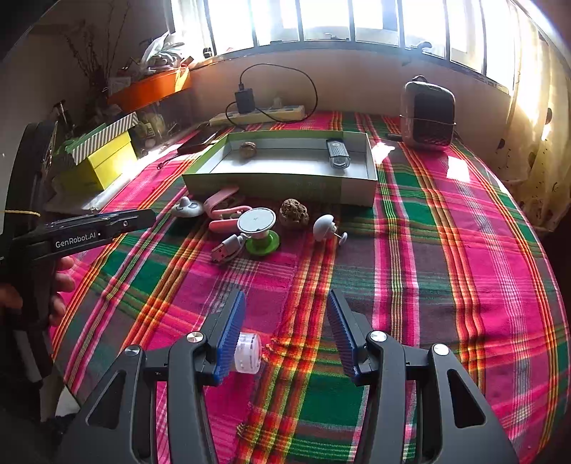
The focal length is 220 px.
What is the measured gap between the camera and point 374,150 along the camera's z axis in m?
0.34

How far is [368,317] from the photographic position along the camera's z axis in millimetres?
148

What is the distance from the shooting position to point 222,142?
1.128ft

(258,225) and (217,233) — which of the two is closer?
(258,225)

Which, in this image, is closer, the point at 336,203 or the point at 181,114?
the point at 336,203

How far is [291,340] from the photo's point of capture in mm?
143

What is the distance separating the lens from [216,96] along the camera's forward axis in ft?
1.92

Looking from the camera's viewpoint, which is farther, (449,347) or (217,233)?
(217,233)

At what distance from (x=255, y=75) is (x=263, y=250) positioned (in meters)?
0.60

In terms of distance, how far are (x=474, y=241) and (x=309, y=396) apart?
0.23 m

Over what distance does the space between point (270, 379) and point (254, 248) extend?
4.56 inches

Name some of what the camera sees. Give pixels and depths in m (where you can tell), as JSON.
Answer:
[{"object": "walnut", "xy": [247, 149], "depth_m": 0.331}, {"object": "pink clip", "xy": [223, 211], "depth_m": 0.224}, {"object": "shallow box", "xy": [285, 182], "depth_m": 0.235}, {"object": "small clear cap", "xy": [247, 351]}, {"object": "plaid-clothed table", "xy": [445, 257], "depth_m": 0.173}]

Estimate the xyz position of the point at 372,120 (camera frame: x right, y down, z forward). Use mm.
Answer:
(222, -301, 470)

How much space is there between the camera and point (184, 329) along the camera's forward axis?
6.03 inches

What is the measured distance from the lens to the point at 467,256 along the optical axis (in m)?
0.17

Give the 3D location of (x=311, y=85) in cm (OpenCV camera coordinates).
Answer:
(7.6, -43.8, 51.0)

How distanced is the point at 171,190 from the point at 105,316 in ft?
0.71

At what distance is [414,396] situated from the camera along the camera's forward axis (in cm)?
9.9
